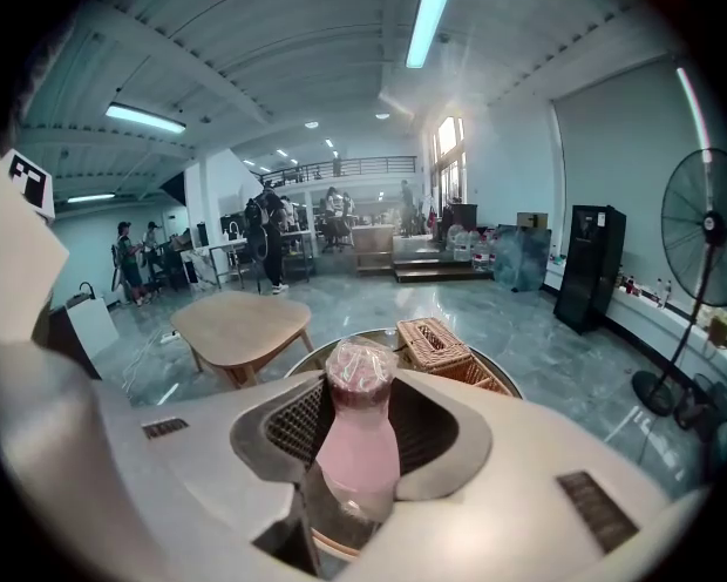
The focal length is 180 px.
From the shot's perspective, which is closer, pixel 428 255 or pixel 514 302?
pixel 514 302

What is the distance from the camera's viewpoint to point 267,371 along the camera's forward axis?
3.687ft

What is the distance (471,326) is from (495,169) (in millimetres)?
3397

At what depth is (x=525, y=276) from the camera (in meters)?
1.945

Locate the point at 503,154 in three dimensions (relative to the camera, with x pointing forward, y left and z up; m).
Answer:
(2.272, -2.624, 2.516)

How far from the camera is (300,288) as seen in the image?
271.0cm

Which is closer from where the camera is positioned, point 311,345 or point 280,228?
point 311,345

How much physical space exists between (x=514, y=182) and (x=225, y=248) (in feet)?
17.329

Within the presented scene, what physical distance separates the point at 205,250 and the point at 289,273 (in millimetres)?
1979

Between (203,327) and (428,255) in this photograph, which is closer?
(203,327)

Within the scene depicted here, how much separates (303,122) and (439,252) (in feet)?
11.644

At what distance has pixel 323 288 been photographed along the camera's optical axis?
2.649 m

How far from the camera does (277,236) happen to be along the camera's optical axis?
241.7cm

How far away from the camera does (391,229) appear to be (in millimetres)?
2750

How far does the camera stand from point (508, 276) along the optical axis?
2154mm

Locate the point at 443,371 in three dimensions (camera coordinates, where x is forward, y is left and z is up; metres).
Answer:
(0.366, -0.181, -0.183)

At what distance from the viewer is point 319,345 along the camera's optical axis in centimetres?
139.1

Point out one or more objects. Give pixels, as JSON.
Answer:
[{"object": "pink bottle", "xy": [358, 451]}, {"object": "standing fan", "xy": [701, 263]}]
